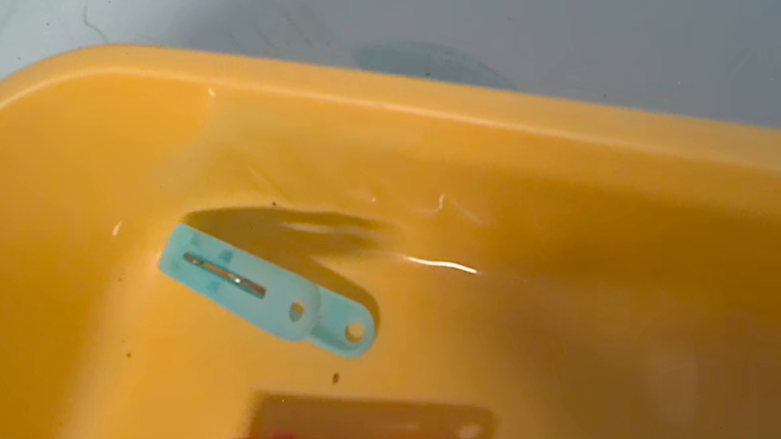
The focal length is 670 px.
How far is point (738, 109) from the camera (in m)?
0.160
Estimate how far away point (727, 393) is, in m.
0.142
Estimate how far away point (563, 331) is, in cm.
15.4
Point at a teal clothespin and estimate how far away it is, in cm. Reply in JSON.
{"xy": [266, 295], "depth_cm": 15.9}
